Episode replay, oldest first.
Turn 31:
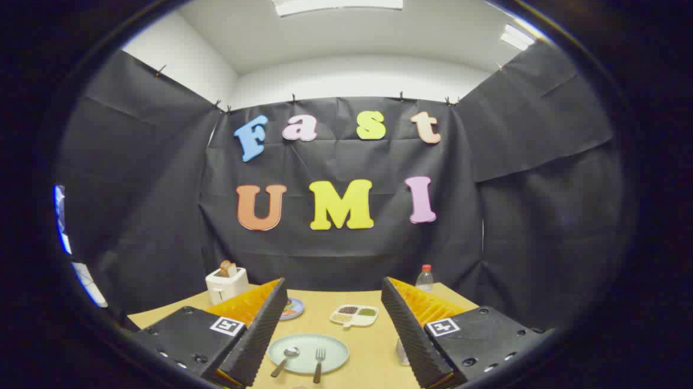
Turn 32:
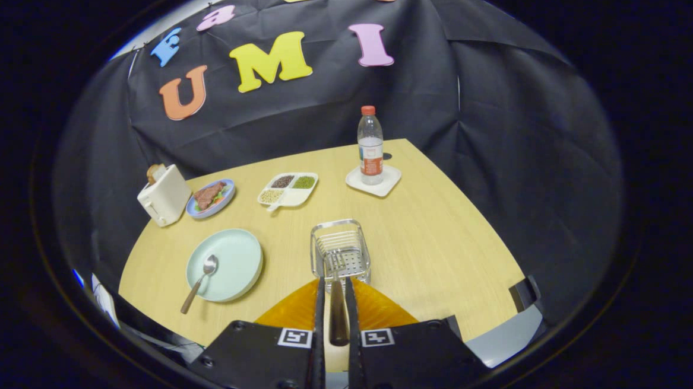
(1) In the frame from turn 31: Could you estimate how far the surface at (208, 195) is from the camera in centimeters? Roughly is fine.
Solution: 96
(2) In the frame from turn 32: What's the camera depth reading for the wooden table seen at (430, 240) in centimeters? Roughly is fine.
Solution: 35
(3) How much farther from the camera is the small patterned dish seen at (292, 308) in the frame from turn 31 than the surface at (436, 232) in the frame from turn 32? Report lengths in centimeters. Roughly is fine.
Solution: 23
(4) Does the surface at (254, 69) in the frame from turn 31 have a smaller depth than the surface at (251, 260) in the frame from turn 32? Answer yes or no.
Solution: No
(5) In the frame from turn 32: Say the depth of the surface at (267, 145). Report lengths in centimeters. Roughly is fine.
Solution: 86
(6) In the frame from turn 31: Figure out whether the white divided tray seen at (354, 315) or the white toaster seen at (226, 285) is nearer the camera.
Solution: white toaster
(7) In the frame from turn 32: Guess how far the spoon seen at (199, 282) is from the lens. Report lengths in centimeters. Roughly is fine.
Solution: 26
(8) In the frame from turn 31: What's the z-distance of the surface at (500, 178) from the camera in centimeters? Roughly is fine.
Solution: 84
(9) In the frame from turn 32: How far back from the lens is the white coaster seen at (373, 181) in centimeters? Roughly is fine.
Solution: 51
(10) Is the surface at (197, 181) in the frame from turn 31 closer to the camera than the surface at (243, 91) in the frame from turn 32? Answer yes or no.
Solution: No
